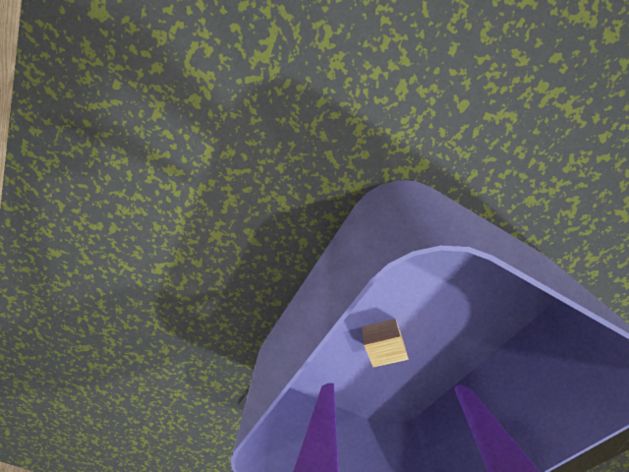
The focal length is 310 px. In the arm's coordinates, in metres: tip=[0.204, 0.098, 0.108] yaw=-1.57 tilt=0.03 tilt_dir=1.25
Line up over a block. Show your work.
Block: pixel (383, 342)
Where the gripper would land: (370, 268)
Gap right in the image ≈ 0.012 m
Gap up in the image ≈ -0.051 m
Image right, in the arm's axes = (cos(yaw), sin(yaw)) = (cos(-1.57), sin(-1.57)) = (0.001, -1.000)
Image up, in the arm's axes = (-sin(yaw), cos(yaw)) = (1.000, 0.001)
Move = gap right * image right + gap up * image up = 0.012 * (0.001, -1.000) + (-0.051) * (1.000, 0.001) = (-0.051, -0.012) m
Goal = tip + move = (0.204, 0.098) + (-0.051, -0.012) = (0.153, 0.086) m
Distance to move = sqrt((-0.051)^2 + (-0.012)^2) = 0.052 m
Lined up before moving (within 0.02 m)? 0.052 >= 0.02, so no
